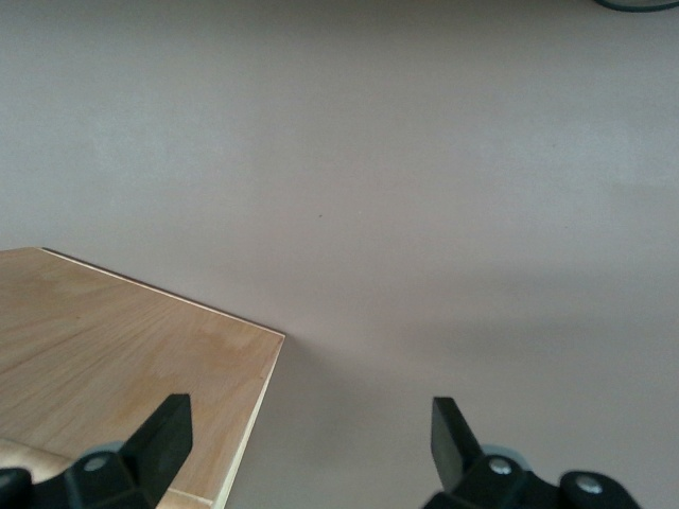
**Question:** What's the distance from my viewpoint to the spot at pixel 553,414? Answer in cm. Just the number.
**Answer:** 60.8

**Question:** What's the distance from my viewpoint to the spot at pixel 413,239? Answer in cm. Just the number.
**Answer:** 56.2

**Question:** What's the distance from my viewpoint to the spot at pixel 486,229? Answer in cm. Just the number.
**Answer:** 55.7

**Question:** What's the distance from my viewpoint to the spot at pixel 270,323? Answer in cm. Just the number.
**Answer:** 58.9

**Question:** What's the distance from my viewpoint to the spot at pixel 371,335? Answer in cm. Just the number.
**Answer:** 58.7

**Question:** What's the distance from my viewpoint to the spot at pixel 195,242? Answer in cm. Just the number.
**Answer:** 56.7

